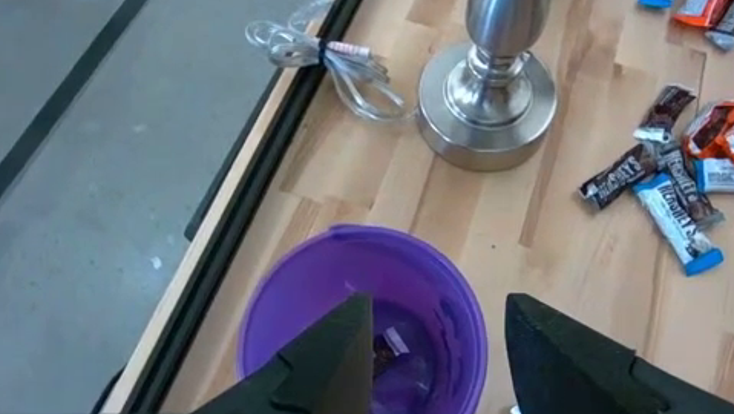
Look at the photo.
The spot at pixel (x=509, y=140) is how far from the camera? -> 16.9 inches
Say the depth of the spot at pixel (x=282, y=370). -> 2.7 inches
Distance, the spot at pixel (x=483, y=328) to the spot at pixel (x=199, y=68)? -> 59.6 inches
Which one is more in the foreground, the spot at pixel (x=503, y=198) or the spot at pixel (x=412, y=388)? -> the spot at pixel (x=412, y=388)
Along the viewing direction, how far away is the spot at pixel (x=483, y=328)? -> 11.2 inches
